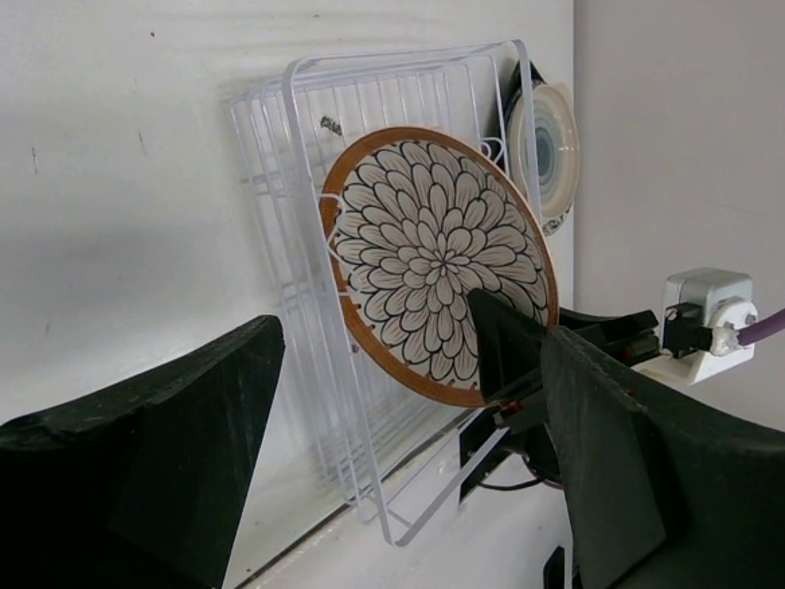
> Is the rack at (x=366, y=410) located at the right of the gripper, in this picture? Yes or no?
No.
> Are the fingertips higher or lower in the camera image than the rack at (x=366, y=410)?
Higher.
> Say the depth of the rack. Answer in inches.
22.2 in.
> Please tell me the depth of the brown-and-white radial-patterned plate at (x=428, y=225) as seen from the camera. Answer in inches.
14.9 in.
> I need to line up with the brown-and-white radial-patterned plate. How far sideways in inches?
0.1 in to the right.
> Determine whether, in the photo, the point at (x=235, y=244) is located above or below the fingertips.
Above.
